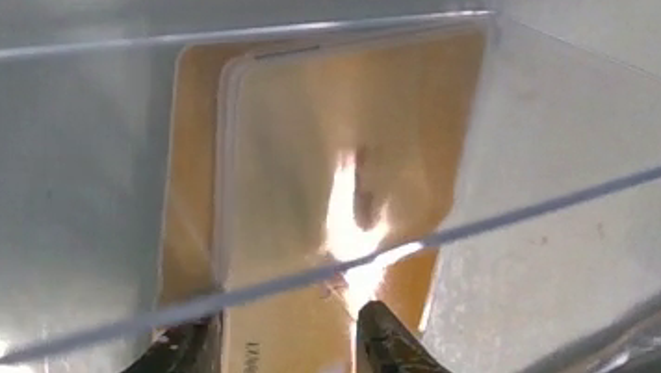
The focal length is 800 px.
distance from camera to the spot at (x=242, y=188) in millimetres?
140 mm
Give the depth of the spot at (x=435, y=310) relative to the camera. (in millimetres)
204 mm
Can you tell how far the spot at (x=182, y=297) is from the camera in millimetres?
146 mm
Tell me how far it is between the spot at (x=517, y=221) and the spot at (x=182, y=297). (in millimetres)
97 mm
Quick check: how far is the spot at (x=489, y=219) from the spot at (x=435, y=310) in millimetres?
28 mm
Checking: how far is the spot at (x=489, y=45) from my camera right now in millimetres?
166 mm
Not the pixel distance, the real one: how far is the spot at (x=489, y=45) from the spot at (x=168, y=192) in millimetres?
73 mm
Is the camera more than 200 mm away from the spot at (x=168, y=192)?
no
